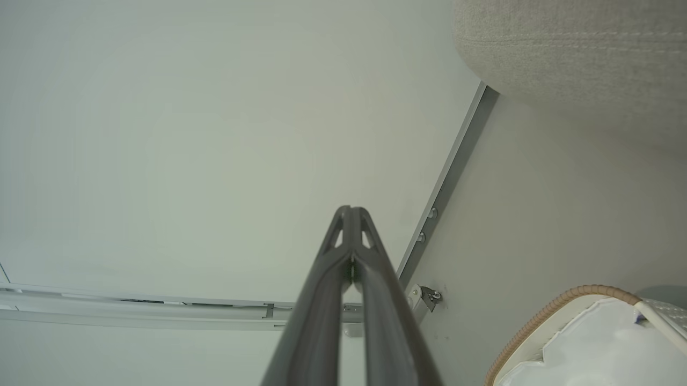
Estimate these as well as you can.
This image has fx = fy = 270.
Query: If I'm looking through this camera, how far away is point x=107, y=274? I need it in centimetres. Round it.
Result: The depth is 73 centimetres.
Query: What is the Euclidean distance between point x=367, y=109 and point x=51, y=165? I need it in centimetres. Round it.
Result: About 72 centimetres.
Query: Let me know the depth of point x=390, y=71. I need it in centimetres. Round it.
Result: Around 57 centimetres.
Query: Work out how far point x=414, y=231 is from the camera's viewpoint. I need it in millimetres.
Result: The depth is 808 millimetres.
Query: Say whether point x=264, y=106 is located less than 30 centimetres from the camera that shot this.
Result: no
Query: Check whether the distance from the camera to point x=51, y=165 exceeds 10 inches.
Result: yes
